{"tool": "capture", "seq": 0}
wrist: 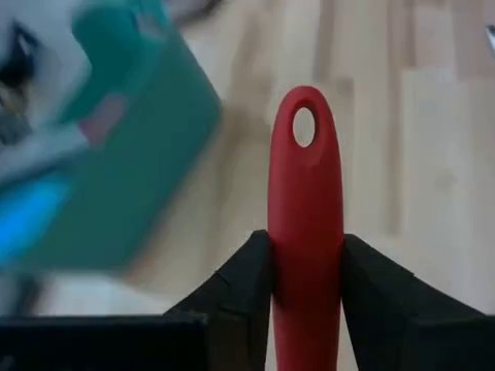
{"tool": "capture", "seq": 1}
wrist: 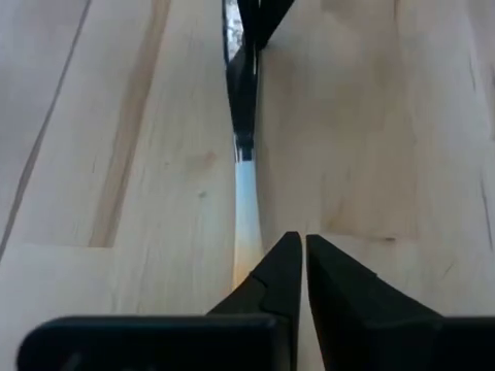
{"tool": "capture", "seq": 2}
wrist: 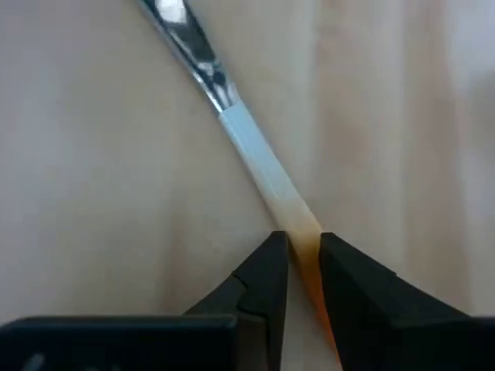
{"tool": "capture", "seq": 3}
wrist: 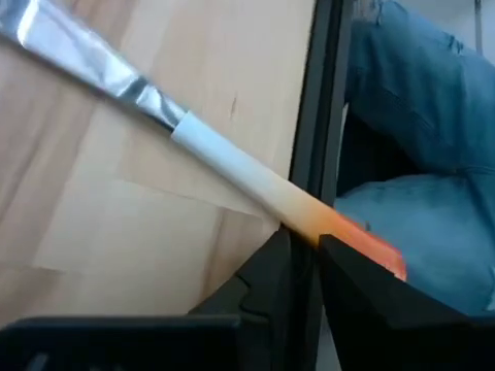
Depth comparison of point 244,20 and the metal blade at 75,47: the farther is point 244,20.
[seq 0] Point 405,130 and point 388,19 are 0.132 m apart.
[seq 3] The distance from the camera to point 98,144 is 0.089 m.
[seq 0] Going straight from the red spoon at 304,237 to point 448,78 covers 0.260 m.
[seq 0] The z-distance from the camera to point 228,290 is 0.068 m.
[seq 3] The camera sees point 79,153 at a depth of 0.087 m.
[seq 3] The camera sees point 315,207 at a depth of 0.107 m.
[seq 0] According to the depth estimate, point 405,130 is 0.270 m from the camera.
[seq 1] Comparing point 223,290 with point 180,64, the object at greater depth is point 180,64.
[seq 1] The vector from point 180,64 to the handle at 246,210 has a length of 0.088 m.
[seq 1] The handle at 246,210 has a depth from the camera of 0.148 m.
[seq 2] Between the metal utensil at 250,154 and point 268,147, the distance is 0.006 m.
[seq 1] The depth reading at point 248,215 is 0.148 m.
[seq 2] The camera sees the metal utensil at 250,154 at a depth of 0.098 m.
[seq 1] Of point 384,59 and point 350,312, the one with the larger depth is point 384,59.
